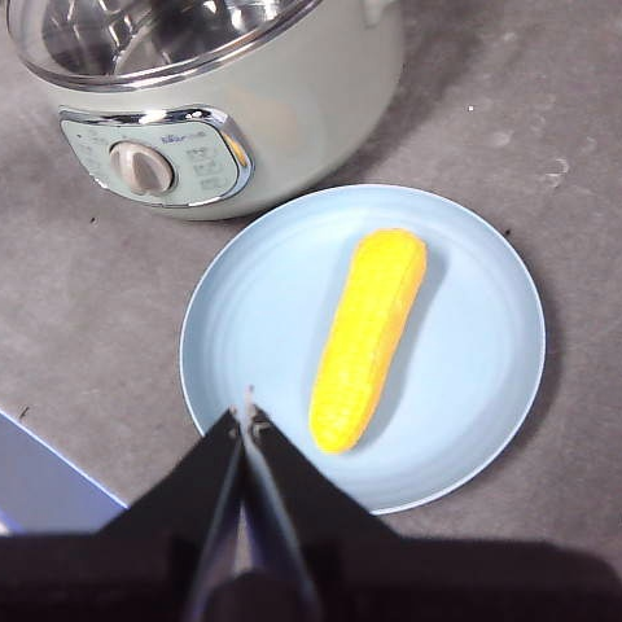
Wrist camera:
true width of the yellow-orange corn: 4 cm.
the yellow-orange corn max extent: 13 cm.
the light-blue plate z-depth: 32 cm.
the yellow-orange corn distance from lens: 32 cm.
